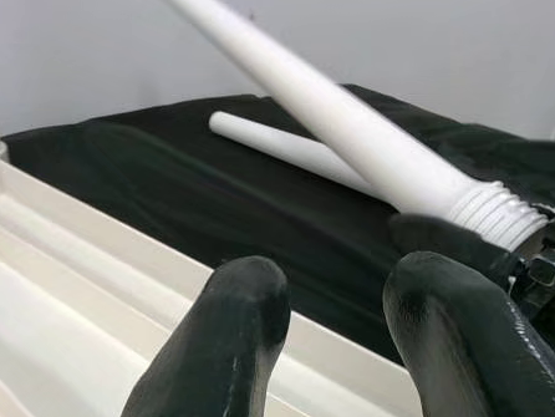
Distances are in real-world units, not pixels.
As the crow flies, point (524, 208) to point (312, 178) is 0.31 m.
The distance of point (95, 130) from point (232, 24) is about 0.30 m.
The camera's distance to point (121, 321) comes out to 0.29 m.
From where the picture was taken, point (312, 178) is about 0.52 m away.
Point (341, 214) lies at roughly 0.46 m from the camera.
